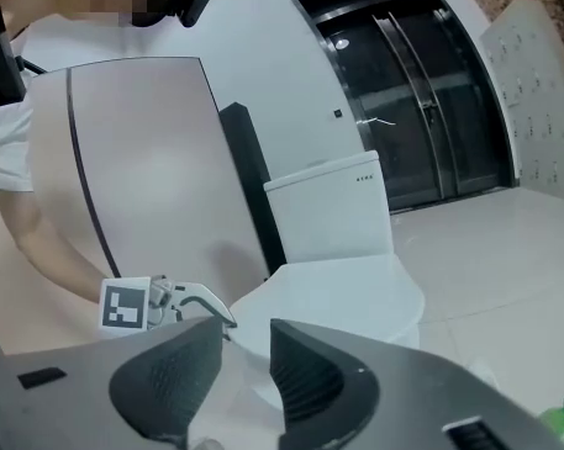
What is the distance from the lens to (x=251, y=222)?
4.057 ft

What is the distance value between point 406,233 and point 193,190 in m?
1.803

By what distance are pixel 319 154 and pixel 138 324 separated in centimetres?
244.2

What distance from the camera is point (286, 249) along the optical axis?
65.0 cm

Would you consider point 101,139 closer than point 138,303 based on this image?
No

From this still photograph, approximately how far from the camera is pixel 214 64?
7.328 feet

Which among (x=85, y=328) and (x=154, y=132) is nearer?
(x=85, y=328)

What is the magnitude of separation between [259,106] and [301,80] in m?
0.650

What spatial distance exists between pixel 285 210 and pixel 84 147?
3.388ft

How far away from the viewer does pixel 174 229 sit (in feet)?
2.941

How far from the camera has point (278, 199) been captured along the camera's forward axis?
1.992 ft

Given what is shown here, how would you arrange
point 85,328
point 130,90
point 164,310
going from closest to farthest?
point 164,310 → point 85,328 → point 130,90

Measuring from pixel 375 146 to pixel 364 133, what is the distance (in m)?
0.229

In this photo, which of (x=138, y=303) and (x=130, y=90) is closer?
(x=138, y=303)

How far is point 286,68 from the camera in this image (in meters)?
2.037

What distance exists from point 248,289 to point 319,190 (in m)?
0.902

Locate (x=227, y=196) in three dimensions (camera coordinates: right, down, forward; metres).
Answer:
(-0.338, -0.181, 1.126)

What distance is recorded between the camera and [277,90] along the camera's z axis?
2.171m

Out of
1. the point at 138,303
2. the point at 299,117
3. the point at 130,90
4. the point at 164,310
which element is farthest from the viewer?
the point at 299,117

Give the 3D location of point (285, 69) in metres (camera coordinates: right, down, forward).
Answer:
(0.133, -2.023, 2.049)

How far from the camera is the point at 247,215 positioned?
4.008 feet

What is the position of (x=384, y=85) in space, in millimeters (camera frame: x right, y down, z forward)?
(1327, -1681, 1913)

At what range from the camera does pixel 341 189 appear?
535 mm
